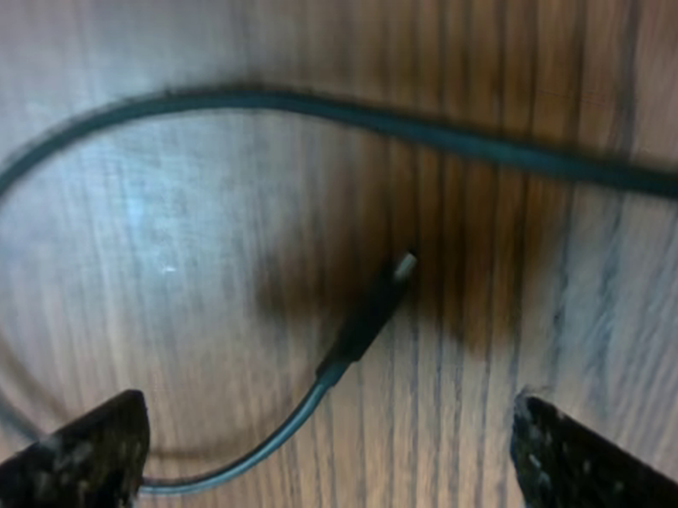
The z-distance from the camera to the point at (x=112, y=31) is 99 millimeters.
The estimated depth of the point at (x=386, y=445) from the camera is 135 millimeters.
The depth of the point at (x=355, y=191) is 106 millimeters.
